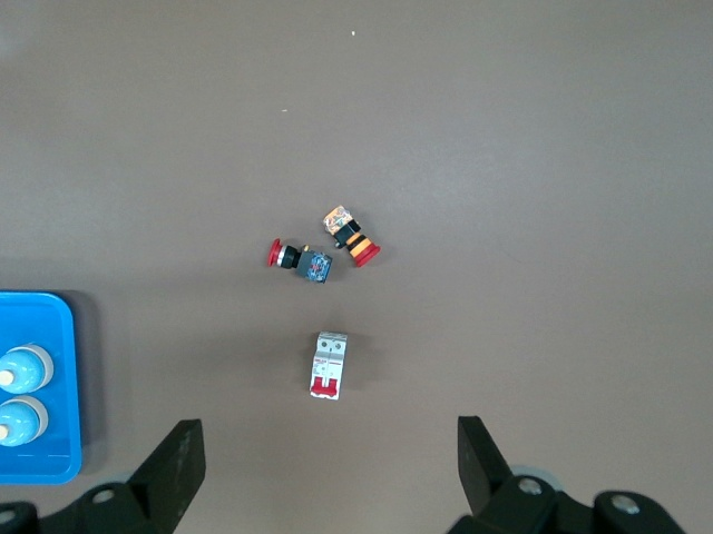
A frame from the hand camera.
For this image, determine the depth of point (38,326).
58.2 cm
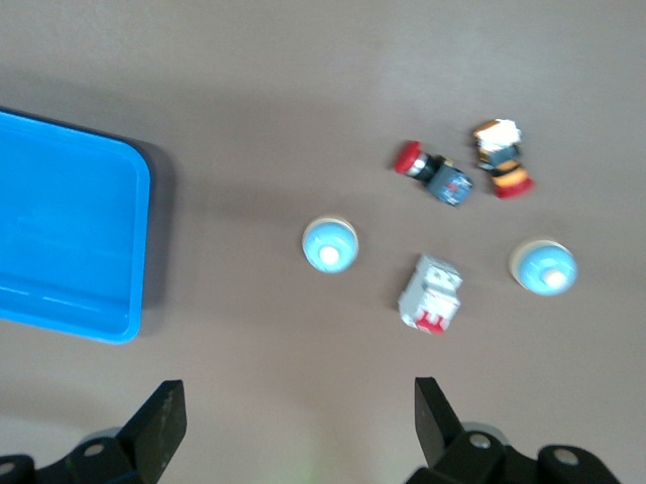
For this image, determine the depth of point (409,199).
44.2 cm
